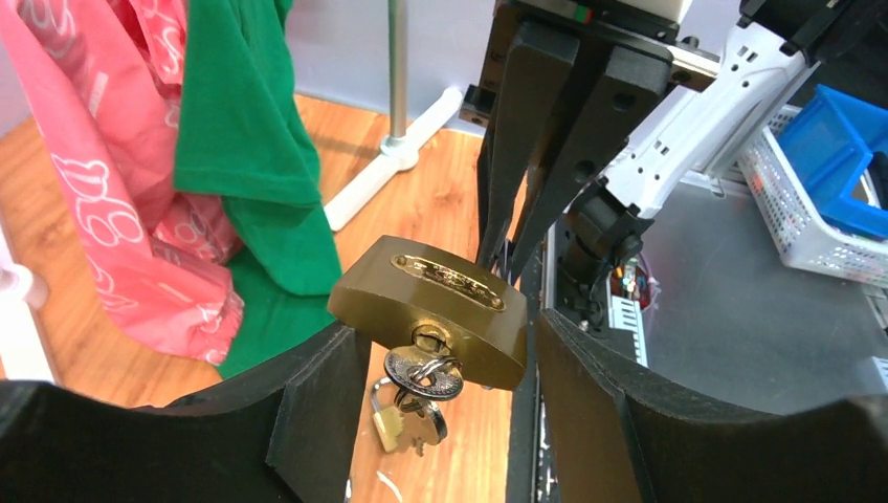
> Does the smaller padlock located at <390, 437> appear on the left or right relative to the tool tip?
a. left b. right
a
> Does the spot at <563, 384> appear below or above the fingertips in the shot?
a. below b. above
a
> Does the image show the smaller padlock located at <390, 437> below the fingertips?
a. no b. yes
b
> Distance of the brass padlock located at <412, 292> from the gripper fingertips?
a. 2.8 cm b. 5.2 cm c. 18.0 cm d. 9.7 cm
a
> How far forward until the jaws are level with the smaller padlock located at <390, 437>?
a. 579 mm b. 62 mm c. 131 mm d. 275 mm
b
